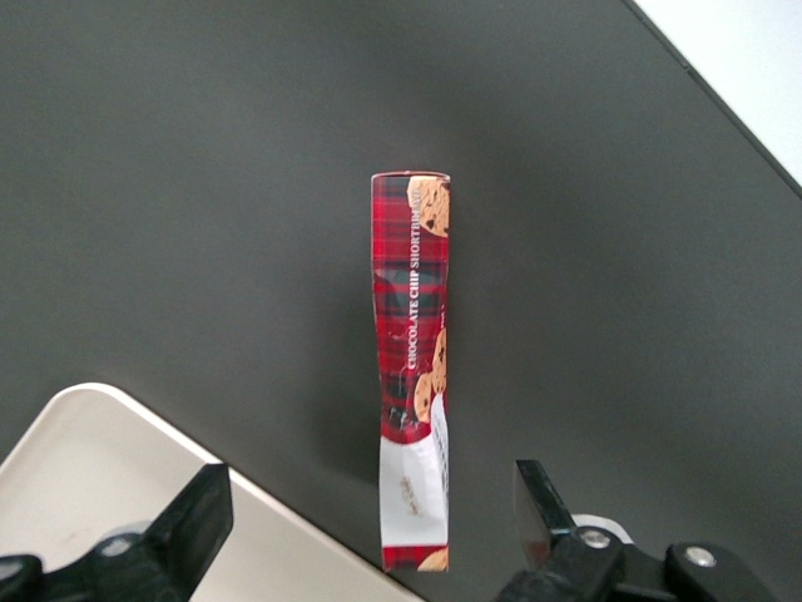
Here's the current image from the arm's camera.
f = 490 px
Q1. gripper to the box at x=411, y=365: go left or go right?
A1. right

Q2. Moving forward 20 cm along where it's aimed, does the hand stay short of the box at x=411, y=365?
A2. No.

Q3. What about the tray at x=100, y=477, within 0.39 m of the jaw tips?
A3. Yes.

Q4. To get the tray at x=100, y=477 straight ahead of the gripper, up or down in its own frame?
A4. Down.

